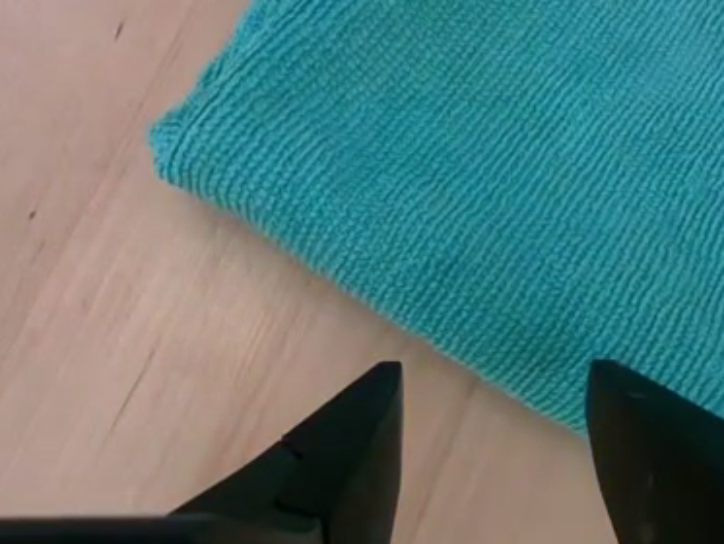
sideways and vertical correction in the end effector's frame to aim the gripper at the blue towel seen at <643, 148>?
3.6 centimetres right, then 3.7 centimetres up
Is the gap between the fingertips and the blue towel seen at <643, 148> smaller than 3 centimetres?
no
